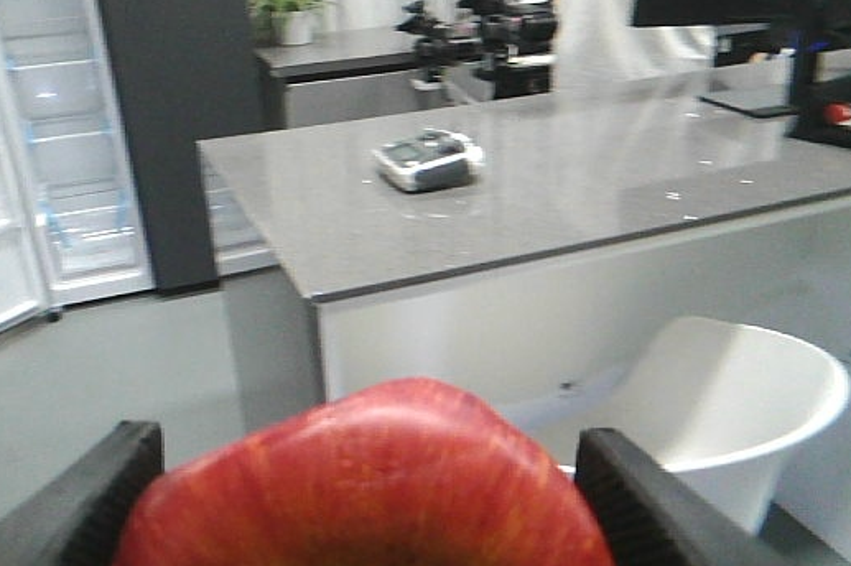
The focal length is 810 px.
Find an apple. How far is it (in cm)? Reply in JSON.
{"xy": [384, 545], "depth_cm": 9.4}
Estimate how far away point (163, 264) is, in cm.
308.0
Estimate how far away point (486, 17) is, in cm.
243.1
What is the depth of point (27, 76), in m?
3.17
